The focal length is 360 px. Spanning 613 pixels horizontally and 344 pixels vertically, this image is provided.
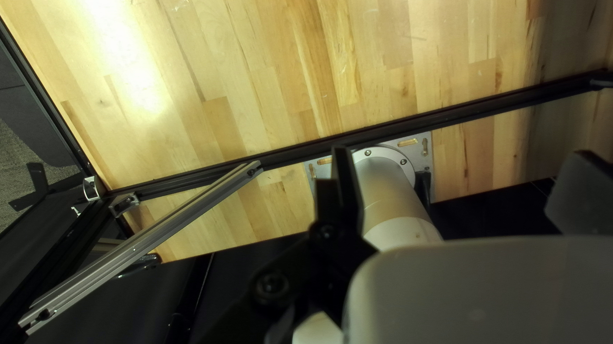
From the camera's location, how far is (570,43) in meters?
0.462

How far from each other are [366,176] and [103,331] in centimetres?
61.7

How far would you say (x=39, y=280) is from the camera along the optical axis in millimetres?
362

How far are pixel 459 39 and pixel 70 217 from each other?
566mm

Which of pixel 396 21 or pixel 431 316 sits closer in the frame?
pixel 431 316

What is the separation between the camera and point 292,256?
0.102 m

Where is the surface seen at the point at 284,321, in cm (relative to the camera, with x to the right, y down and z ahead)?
(-0.6, 3.8, 9.1)

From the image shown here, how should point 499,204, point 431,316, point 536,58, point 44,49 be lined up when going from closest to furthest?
point 431,316
point 44,49
point 536,58
point 499,204

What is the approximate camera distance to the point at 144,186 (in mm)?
523

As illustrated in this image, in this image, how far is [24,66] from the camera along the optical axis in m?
0.438

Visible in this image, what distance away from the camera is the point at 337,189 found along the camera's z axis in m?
0.119

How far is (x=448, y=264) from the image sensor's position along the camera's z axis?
0.073 m

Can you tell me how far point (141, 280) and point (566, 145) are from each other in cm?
86.9

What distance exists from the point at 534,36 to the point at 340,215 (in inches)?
18.91

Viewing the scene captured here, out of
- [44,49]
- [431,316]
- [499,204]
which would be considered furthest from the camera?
[499,204]

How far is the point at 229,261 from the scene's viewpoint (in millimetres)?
889

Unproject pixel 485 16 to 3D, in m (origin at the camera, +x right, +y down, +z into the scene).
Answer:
(0.219, -0.190, 0.440)

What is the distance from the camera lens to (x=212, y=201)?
1.453 ft

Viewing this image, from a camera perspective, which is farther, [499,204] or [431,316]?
[499,204]

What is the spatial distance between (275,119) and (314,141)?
0.064 m

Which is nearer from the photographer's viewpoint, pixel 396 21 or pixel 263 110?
pixel 396 21

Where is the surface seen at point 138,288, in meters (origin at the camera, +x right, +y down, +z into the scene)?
(-0.379, 0.262, 0.809)
